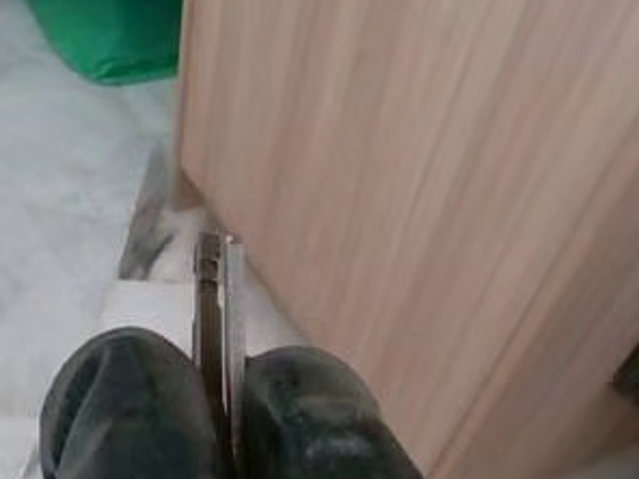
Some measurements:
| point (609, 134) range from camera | 56.1 centimetres |
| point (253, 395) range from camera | 8.6 centimetres |
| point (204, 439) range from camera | 6.8 centimetres |
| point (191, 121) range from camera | 109.9 centimetres |
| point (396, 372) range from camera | 84.9 centimetres |
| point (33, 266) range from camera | 110.9 centimetres |
